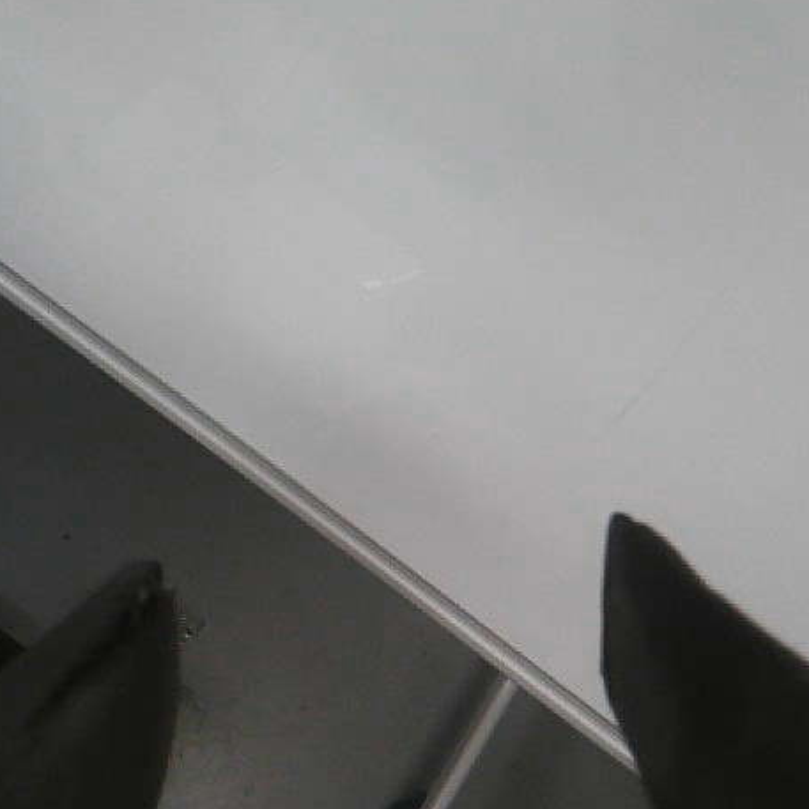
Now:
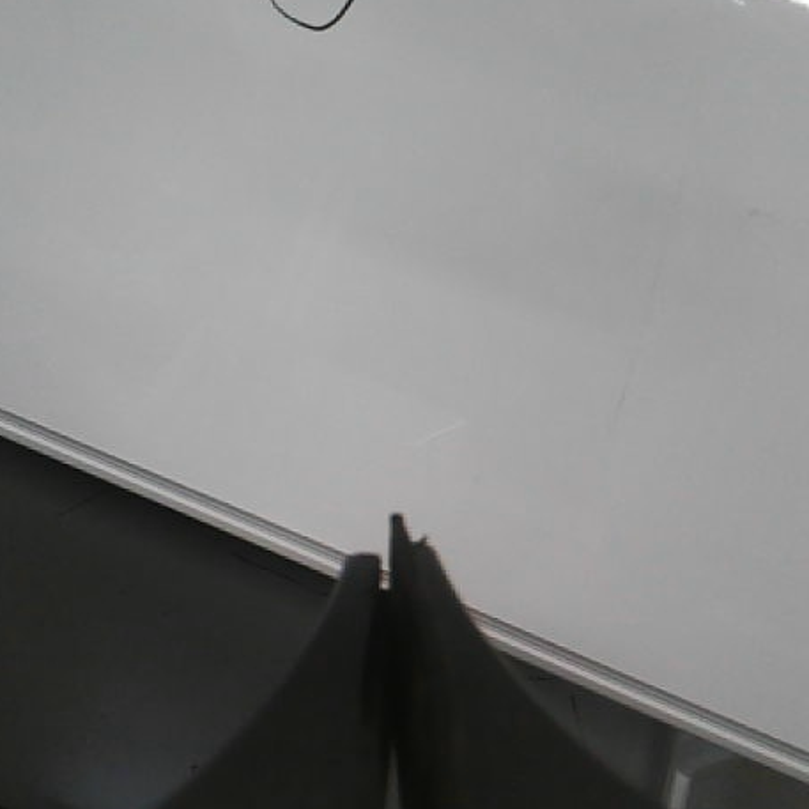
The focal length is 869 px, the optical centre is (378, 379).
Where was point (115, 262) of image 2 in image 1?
[72, 65]
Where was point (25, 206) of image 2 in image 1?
out of view
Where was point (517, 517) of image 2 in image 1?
[467, 489]
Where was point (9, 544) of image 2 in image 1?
out of view
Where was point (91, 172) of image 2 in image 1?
out of view
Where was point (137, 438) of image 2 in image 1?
[60, 274]
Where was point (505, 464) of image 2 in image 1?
[472, 435]
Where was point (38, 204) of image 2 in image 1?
out of view
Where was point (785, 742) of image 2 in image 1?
hidden
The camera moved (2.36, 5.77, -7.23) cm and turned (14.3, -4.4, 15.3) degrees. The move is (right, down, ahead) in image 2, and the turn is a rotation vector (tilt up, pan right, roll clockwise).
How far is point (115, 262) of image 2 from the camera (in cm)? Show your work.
In image 1: (72, 65)
Lens distortion: small
With the camera's turn undone = (72, 65) rotated by (-14.3, 4.4, -15.3) degrees = (118, 372)
Parallax in y = 372 - 262 = 110 px
Pixels from centre = 372 - 379 = -7 px
Depth = (focal length · move down - pixels from centre · move ahead) / parallax = (869 · 5.77 - (-7) · (-7.23)) / 110 = (5014.13 - 50.61) / 110 = 4963.52 / 110 = 45.1 cm
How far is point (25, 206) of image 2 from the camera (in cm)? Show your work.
In image 1: out of view, so can't triangulate
Depth by eye ≈ 45.4 cm
